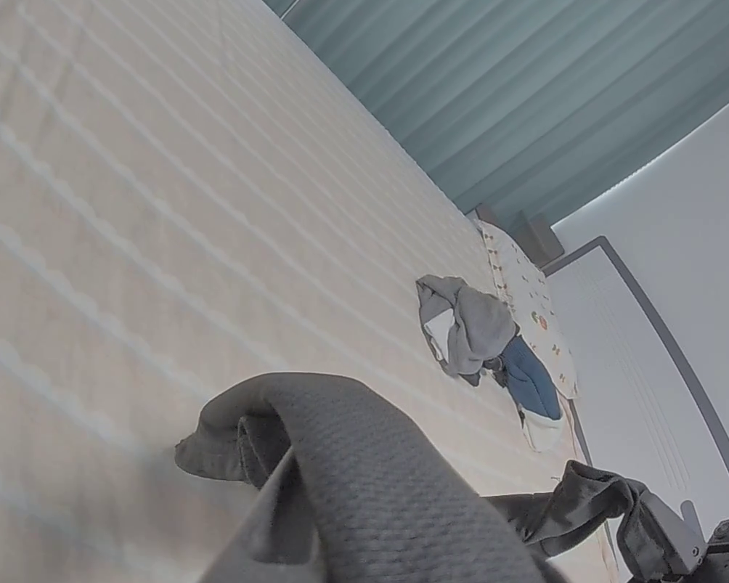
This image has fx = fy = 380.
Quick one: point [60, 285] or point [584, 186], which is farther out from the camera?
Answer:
Point [584, 186]
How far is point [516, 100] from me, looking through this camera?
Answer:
1479 millimetres
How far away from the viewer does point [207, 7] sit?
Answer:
680 millimetres
